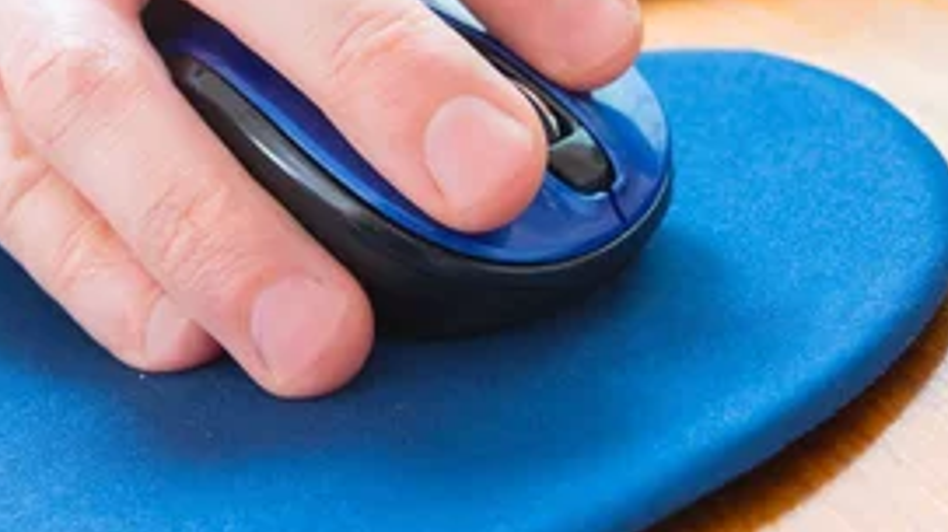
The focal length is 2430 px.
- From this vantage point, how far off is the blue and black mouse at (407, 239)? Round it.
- About 40 cm.
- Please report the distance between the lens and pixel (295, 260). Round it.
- About 41 cm.
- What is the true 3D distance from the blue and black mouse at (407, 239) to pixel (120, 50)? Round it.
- About 7 cm.
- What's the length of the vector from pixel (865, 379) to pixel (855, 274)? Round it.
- About 2 cm.
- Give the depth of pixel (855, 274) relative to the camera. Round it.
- About 41 cm.
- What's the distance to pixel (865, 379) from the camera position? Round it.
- About 39 cm.
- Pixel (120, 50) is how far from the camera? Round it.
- About 43 cm.
